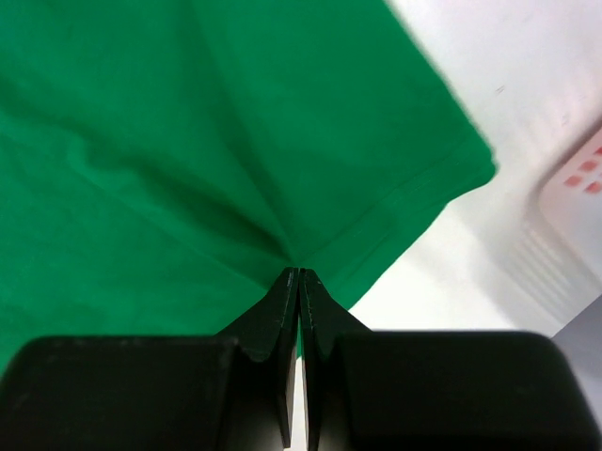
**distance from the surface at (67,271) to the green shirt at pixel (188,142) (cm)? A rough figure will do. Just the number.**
8

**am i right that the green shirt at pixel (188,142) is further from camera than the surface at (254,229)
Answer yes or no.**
no

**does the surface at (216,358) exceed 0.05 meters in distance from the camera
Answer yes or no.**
no

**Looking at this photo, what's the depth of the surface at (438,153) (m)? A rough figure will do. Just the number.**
0.19

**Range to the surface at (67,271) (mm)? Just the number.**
162

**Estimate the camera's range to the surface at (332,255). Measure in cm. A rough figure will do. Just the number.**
20

